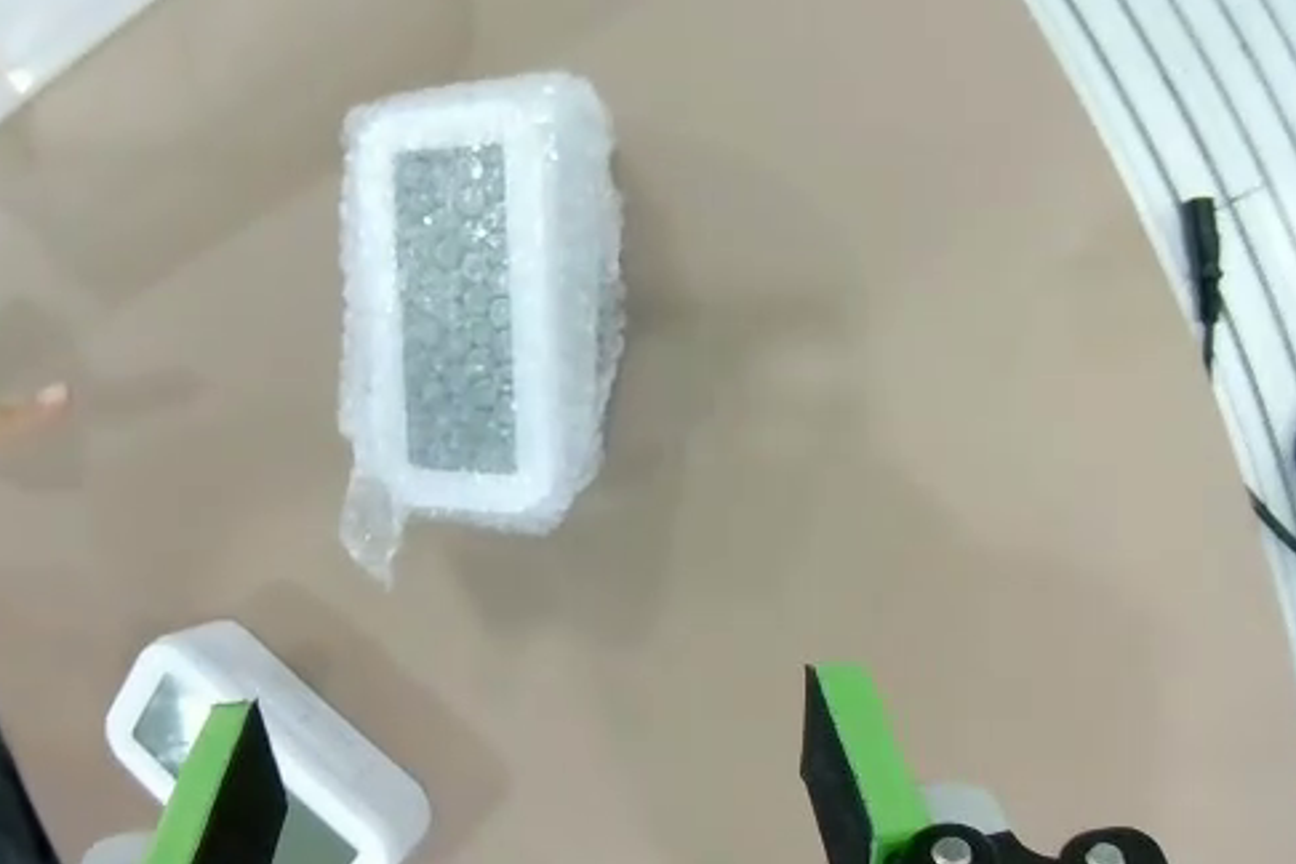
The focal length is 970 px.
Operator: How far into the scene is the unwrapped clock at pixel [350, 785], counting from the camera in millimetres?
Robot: 363 mm
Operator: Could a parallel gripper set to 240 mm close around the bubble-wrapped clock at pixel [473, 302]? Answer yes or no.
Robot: yes
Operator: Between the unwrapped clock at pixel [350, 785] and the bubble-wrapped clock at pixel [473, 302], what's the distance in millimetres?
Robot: 195 mm
